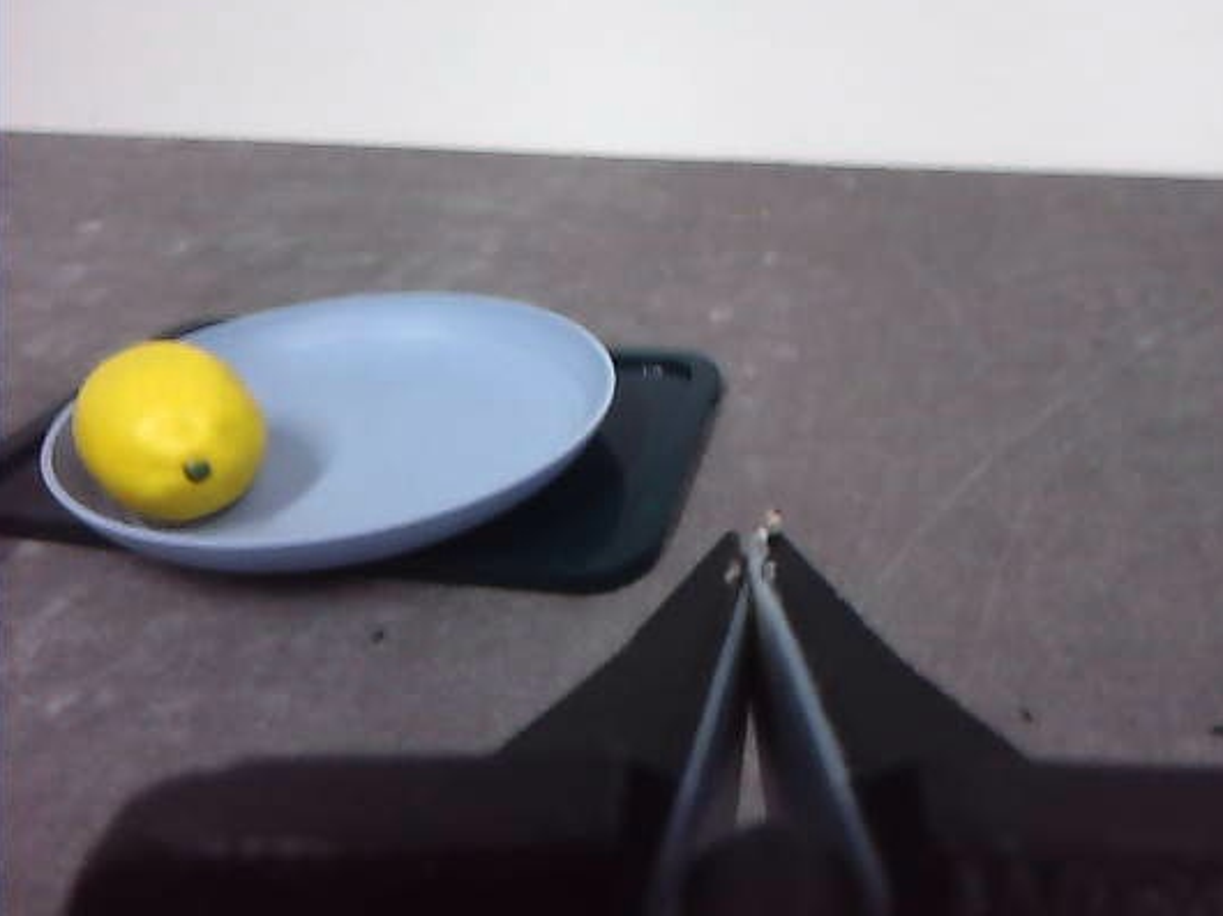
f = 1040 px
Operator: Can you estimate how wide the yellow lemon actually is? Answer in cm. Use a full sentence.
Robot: Measured across, the yellow lemon comes to 6.5 centimetres.
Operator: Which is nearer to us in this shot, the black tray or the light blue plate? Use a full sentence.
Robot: Measured from the camera, the closer of the black tray and the light blue plate is the black tray.
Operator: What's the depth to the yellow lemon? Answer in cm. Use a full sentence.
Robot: From the lens, the yellow lemon is about 33.7 centimetres away.
